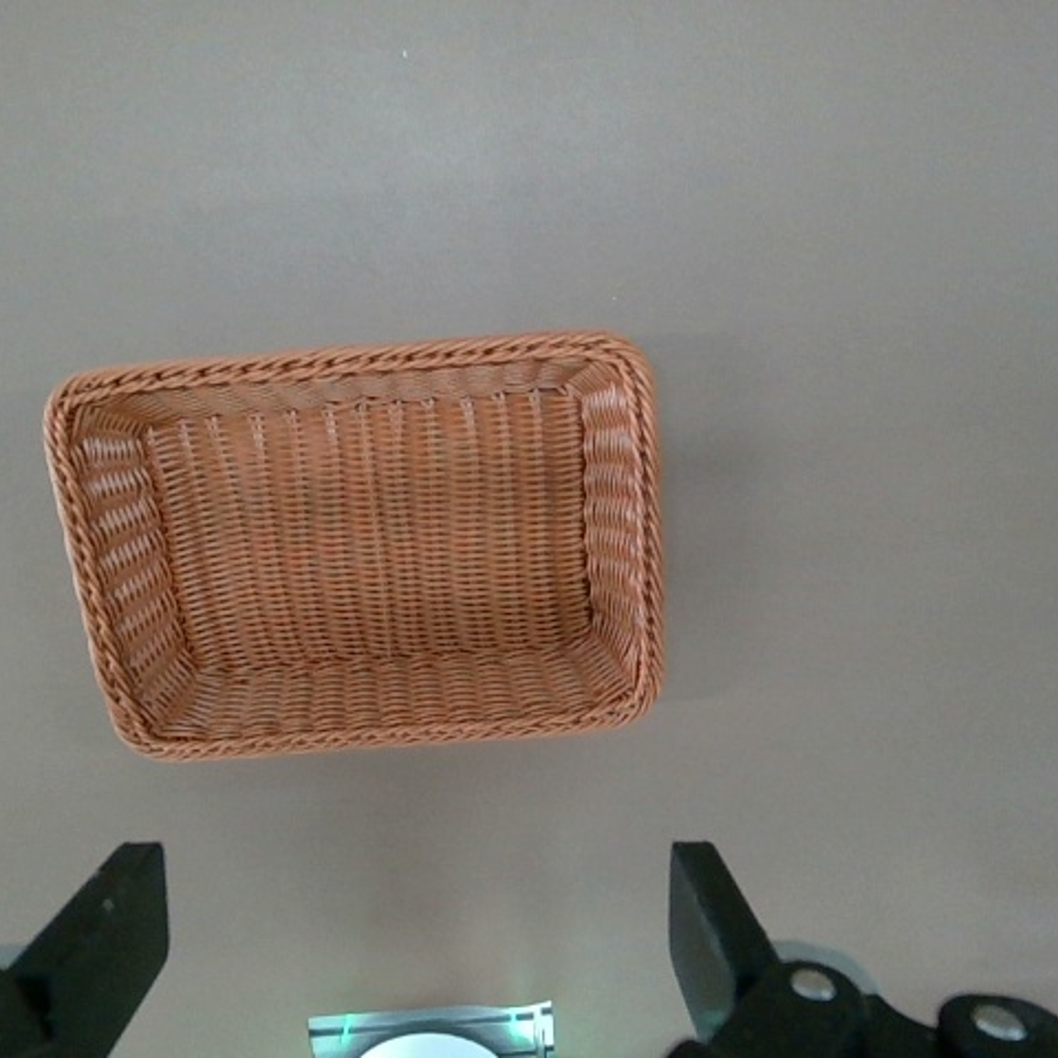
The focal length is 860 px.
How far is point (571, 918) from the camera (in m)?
0.64
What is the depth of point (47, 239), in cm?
49.9
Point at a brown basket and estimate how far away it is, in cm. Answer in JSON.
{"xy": [386, 545], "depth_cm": 55.4}
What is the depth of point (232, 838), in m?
0.61
